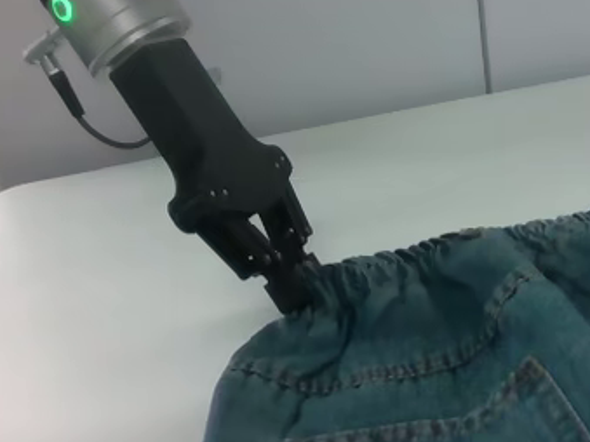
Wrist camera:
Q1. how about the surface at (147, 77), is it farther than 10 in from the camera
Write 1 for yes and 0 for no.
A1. 1

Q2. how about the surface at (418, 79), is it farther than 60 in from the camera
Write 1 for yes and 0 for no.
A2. 0

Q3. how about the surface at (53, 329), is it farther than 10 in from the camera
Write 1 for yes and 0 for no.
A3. 1

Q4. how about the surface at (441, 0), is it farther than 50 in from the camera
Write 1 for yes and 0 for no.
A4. 0

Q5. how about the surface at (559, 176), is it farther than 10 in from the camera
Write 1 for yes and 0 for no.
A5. 1

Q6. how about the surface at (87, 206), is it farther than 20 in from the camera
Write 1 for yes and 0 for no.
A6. 1

